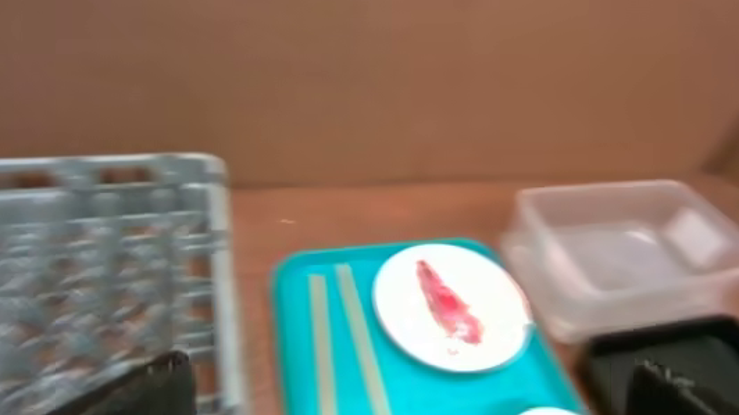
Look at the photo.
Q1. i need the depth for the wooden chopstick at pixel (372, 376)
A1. 48.0cm

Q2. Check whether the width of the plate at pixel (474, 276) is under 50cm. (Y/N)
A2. Y

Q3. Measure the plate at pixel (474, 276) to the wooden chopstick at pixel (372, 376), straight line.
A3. 19.7cm

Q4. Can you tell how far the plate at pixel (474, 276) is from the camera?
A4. 60.4cm

